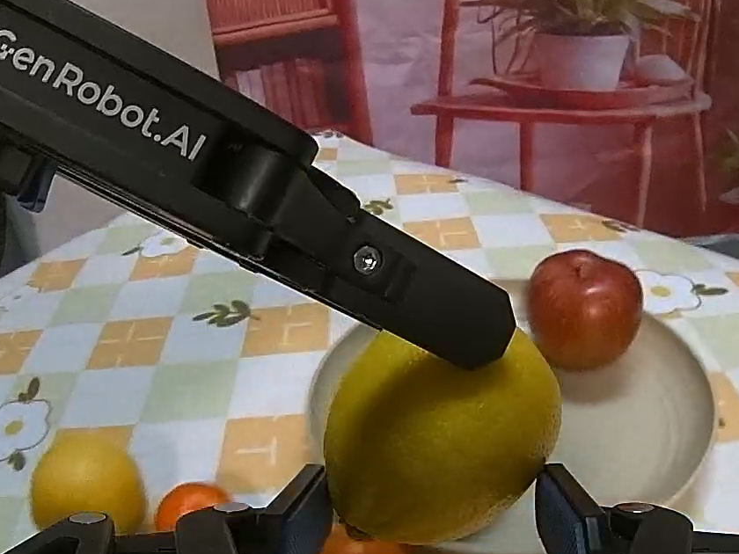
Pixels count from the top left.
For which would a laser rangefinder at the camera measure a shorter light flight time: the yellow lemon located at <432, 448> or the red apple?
the yellow lemon
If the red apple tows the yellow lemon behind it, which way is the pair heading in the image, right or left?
right
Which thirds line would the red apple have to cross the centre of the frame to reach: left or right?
left
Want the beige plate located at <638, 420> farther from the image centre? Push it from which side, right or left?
left
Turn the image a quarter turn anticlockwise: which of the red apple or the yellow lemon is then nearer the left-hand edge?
the red apple
